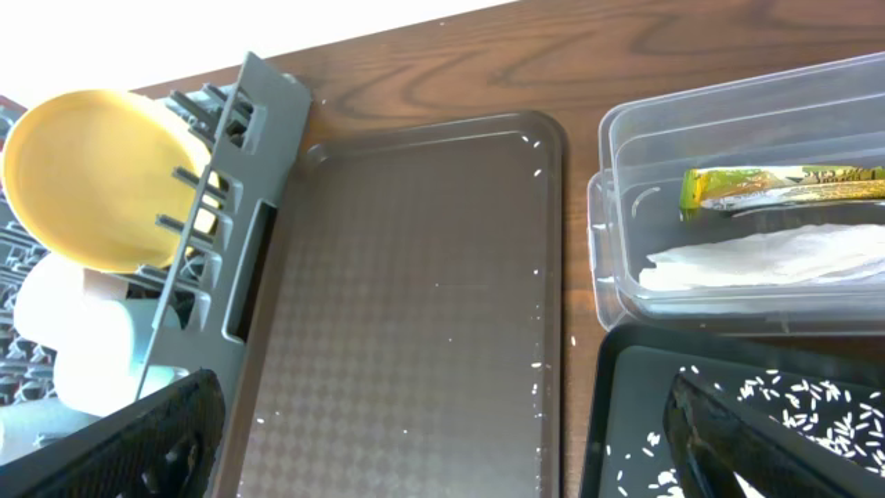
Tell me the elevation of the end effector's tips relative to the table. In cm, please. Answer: 26.8 centimetres
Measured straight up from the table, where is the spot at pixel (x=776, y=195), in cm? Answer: 2.6 centimetres
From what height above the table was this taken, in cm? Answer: 36.2 centimetres
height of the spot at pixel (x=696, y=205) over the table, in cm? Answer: 1.8 centimetres
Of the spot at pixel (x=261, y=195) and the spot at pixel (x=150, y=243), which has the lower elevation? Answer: The spot at pixel (x=261, y=195)
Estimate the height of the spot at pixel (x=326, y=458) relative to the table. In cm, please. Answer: 0.0 centimetres
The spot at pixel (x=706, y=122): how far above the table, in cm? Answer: 7.3 centimetres
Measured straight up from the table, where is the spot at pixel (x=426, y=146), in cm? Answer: 0.0 centimetres
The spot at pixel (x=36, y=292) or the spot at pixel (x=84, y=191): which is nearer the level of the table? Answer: The spot at pixel (x=36, y=292)
